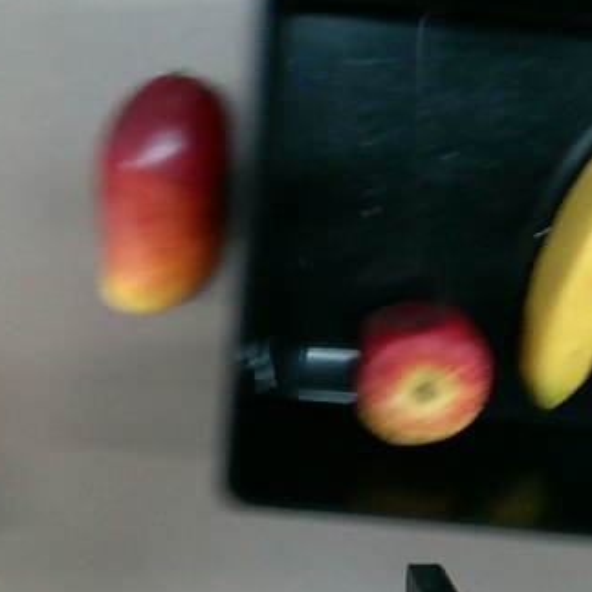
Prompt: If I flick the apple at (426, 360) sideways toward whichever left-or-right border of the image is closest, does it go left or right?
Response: right

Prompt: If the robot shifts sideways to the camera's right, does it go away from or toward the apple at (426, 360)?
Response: toward

